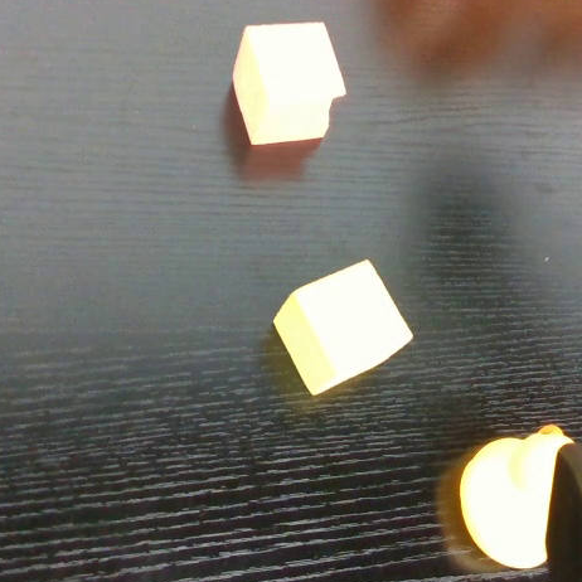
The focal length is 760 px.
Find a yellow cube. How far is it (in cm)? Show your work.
Location: (340, 326)
Edge pixels: (289, 351), (392, 300)
Size in pixels = √((392 - 289)² + (351 - 300)²) = 115 px
True size ≈ 4.8 cm
Distance = focal length × true size / size in pixels = 760 × 4.8 / 115 = 31.7 cm
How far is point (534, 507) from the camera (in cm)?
29.9
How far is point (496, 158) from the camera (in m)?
0.398
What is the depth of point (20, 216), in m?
0.314
